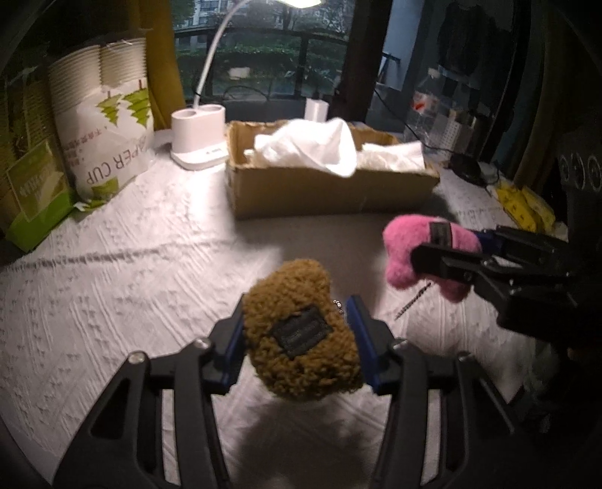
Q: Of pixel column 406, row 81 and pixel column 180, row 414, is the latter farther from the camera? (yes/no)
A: no
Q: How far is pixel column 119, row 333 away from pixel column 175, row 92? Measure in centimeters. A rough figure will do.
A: 42
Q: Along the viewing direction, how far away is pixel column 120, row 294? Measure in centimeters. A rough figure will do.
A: 15
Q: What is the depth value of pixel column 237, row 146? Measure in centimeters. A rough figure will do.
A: 28
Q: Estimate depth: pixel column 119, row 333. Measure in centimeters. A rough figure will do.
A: 13
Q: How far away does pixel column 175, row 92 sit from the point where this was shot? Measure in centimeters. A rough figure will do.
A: 33
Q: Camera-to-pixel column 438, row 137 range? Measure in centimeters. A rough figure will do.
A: 51
